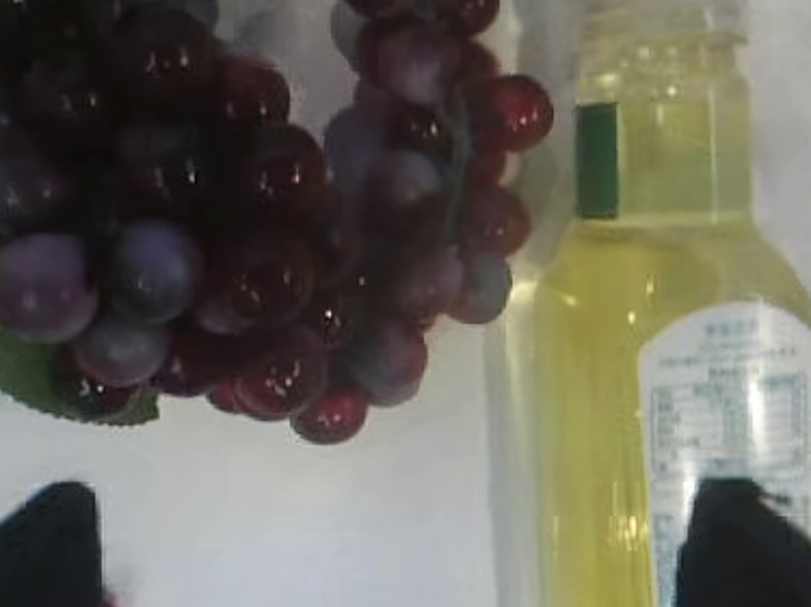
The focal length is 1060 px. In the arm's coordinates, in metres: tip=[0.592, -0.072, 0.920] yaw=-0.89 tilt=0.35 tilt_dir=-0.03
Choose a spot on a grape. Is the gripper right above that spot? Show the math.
Grape: at (167, 147)
Going straight down, the gripper lands at: (284, 394)
Gap right in the picture ≈ -0.022 m
Gap up in the picture ≈ 0.046 m
Picture right, in the arm's axes = (cos(yaw), sin(yaw)) = (cos(-0.89), sin(-0.89)) = (0.629, -0.777)
Picture up, in the arm's axes = (-sin(yaw), cos(yaw)) = (0.777, 0.629)
Move = gap right × picture right + gap up × picture up = -0.022 × (0.629, -0.777) + 0.046 × (0.777, 0.629) = (0.022, 0.046) m
Goal = tip + move = (0.592, -0.072) + (0.022, 0.046) = (0.614, -0.026) m
Distance to move = √(0.022² + 0.046²) = 0.051 m
Lined up (within 0.02 m)? 0.051 ≥ 0.02, so no
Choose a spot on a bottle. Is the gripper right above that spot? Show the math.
Bottle: at (667, 415)
Going straight down, the gripper lands at: (284, 394)
Gap right in the picture ≈ 0.086 m
Gap up in the picture ≈ -0.010 m
Picture right, in the arm's axes = (cos(yaw), sin(yaw)) = (cos(-0.89), sin(-0.89)) = (0.629, -0.777)
Picture up, in the arm's axes = (-sin(yaw), cos(yaw)) = (0.777, 0.629)
Move = gap right × picture right + gap up × picture up = 0.086 × (0.629, -0.777) + (-0.010) × (0.777, 0.629) = (0.046, -0.073) m
Goal = tip + move = (0.592, -0.072) + (0.046, -0.073) = (0.638, -0.145) m
Distance to move = √(0.046² + (-0.073)²) = 0.086 m
Lined up (within 0.02 m)? 0.086 ≥ 0.02, so no
